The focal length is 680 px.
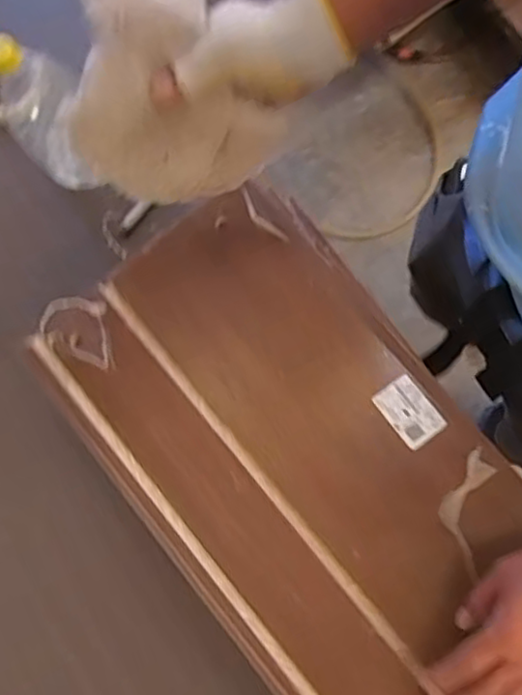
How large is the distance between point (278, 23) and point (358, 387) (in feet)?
1.05

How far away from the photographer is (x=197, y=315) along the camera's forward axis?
26.32 inches

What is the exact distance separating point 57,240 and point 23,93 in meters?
0.18

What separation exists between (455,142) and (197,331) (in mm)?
1026

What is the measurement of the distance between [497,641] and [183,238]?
1.490ft

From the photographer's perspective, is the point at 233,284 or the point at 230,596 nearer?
the point at 230,596

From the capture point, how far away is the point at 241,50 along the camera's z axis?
49.8 cm

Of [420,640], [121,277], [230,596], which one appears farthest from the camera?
[121,277]

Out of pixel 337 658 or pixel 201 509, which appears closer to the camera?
pixel 337 658

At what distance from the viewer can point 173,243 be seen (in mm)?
676

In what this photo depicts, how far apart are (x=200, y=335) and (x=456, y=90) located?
1.08 metres

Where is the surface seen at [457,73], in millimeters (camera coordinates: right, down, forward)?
(432, -595, 1461)

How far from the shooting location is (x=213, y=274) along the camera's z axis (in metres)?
0.68

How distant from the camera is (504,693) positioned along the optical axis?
0.48 metres

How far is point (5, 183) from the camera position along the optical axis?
139.6 centimetres

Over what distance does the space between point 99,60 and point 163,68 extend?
48 mm

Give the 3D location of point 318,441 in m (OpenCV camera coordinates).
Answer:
(0.055, 0.088, 0.629)

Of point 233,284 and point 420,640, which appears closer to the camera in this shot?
point 420,640

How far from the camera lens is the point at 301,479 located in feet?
2.01

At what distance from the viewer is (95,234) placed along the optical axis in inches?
35.24

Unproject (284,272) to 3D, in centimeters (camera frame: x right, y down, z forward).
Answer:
(2.6, -7.4, 68.2)

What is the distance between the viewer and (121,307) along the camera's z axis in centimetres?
66.9

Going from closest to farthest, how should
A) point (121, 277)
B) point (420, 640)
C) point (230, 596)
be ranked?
point (420, 640) < point (230, 596) < point (121, 277)
